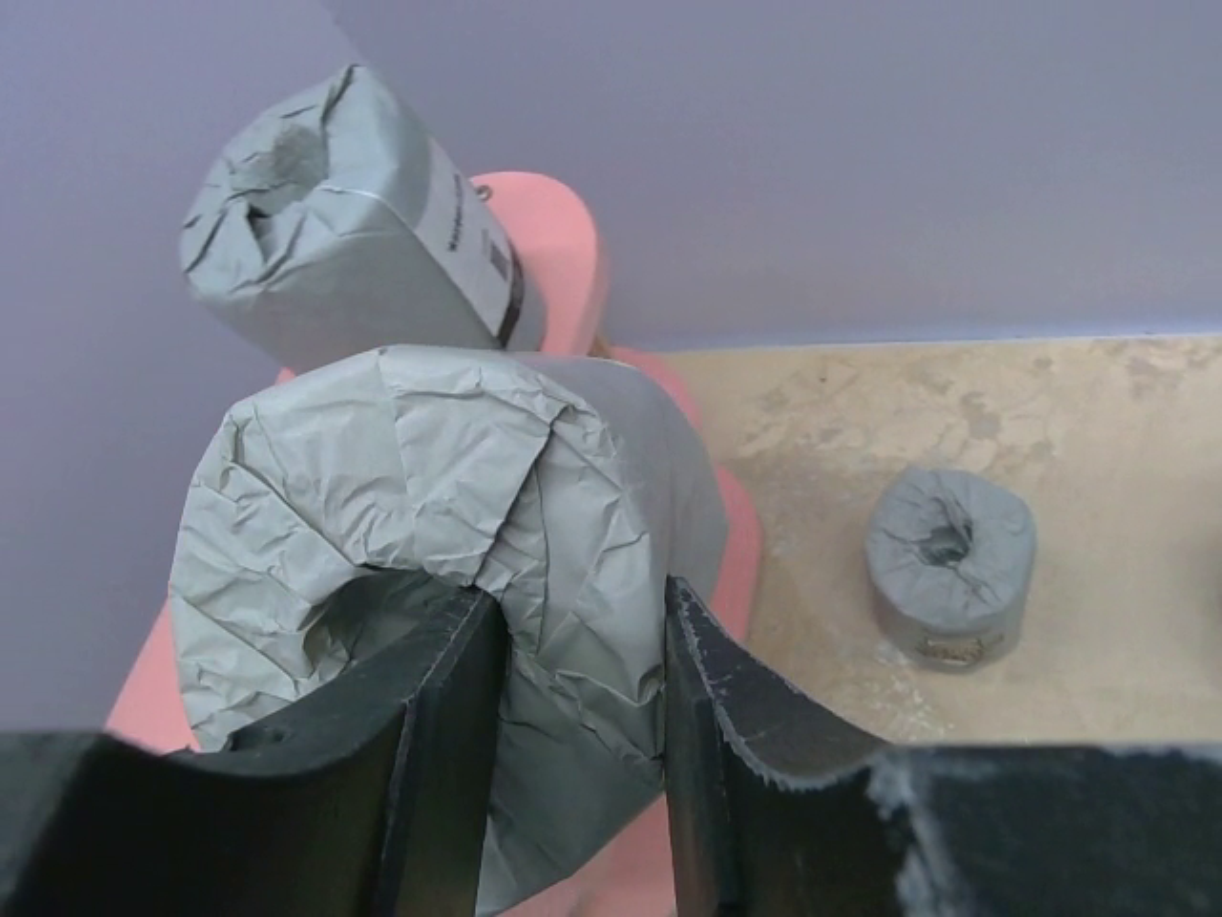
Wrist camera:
| estimated depth of the grey paper-towel roll at x=337, y=239 | 0.238 meters |
| est. length of the grey cylindrical roll at x=951, y=535 | 0.136 meters |
| the grey cylindrical roll at x=951, y=535 camera distance | 0.479 meters |
